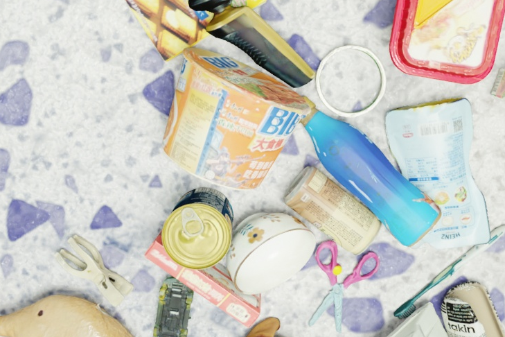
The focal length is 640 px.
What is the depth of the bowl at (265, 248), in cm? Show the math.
Edges: (226, 254), (312, 254)
Real size ≈ 10.6 cm
Size in the image = 312 - 226 = 86 px
Distance = focal length · real size / size in the image = 640 · 10.6 / 86 = 78.9 cm
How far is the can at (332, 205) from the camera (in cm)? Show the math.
Edges: (294, 180), (372, 241)
Real size ≈ 12.3 cm
Size in the image = √((372 - 294)² + (241 - 180)²) = 99 px
Distance = focal length · real size / size in the image = 640 · 12.3 / 99 = 79.5 cm
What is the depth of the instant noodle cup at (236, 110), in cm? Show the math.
Edges: (182, 60), (309, 111)
Real size ≈ 15.3 cm
Size in the image = √((309 - 182)² + (111 - 60)²) = 137 px
Distance = focal length · real size / size in the image = 640 · 15.3 / 137 = 71.5 cm
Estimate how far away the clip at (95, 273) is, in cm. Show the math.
Edges: (67, 240), (130, 292)
Real size ≈ 10.1 cm
Size in the image = √((130 - 67)² + (292 - 240)²) = 82 px
Distance = focal length · real size / size in the image = 640 · 10.1 / 82 = 78.8 cm
